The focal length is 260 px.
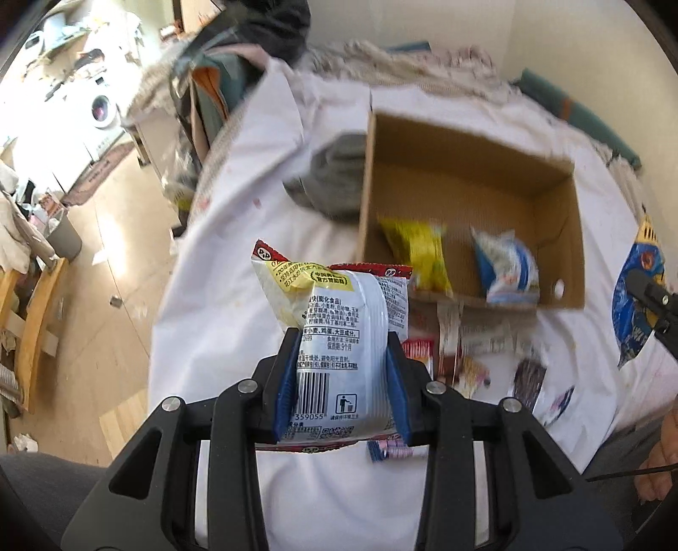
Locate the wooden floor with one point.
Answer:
(110, 254)

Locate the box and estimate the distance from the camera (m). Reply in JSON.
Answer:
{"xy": [466, 178], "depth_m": 0.323}

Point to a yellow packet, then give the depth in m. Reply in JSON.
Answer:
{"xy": [420, 250], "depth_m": 0.257}

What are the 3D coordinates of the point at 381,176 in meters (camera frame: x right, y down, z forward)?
(0.054, -0.125, 0.327)

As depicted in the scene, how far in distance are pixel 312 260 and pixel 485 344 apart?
230 mm

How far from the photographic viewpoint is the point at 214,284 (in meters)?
0.300

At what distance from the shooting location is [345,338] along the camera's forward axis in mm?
97

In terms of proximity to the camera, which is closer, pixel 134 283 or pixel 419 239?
pixel 419 239

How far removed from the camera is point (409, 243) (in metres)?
0.262

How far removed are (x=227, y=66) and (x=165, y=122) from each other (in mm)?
360

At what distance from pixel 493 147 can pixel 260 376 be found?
1.030 feet

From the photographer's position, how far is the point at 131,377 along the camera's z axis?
0.630m

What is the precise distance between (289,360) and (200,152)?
1.919 ft

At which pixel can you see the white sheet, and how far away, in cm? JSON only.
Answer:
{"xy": [237, 237], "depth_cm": 33.2}

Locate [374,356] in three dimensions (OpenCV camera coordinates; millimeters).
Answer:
(13, 33, 98)

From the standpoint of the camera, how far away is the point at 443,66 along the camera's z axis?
2.544 ft

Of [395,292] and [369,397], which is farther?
[395,292]

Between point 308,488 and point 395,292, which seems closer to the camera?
point 395,292

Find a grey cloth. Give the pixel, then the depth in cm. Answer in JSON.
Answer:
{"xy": [335, 187], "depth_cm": 35.3}

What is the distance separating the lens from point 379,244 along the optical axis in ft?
1.021

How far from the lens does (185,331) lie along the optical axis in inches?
10.42

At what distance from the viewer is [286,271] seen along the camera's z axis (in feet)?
0.370

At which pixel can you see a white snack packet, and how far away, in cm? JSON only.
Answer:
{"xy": [341, 339], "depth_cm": 9.6}
